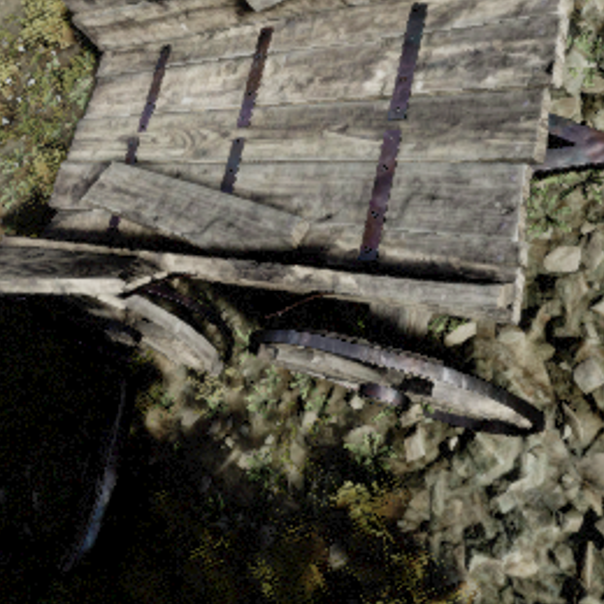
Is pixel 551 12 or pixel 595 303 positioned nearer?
pixel 551 12

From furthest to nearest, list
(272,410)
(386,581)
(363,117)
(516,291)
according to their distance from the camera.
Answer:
1. (272,410)
2. (386,581)
3. (363,117)
4. (516,291)

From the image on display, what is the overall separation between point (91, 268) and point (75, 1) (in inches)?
78.0

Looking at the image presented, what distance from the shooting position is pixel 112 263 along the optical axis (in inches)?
142

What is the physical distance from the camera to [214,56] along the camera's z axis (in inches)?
162

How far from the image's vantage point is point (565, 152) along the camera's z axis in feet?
10.5

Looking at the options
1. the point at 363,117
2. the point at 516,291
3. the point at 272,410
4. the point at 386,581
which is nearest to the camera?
the point at 516,291

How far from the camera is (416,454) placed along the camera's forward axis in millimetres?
3912

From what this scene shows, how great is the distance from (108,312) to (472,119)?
2.33 metres

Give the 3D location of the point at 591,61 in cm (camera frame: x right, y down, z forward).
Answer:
(141, -120, 372)

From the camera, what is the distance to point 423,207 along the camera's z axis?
10.4ft

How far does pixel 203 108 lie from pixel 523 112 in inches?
71.7

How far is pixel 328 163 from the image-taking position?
349 cm

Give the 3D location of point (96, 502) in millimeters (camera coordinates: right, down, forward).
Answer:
(-1152, 1076, 4222)

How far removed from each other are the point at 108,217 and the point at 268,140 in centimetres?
119

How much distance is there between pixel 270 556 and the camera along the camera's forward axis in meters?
4.19

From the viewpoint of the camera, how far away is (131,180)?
4090mm

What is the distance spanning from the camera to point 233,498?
442 centimetres

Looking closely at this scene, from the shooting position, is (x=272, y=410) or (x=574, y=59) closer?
(x=574, y=59)

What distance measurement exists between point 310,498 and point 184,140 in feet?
6.68

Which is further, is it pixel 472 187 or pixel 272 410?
pixel 272 410

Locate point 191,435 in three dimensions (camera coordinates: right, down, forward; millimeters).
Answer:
(-690, 774, 4640)

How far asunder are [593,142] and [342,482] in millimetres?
2066
